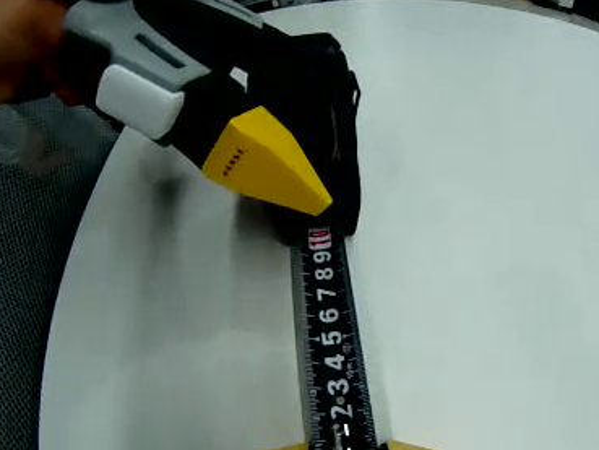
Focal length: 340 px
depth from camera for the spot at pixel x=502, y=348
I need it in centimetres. 12.5 cm
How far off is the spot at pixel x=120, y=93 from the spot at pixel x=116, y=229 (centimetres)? 13.3 cm
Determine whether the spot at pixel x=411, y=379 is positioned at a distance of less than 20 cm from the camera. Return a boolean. true
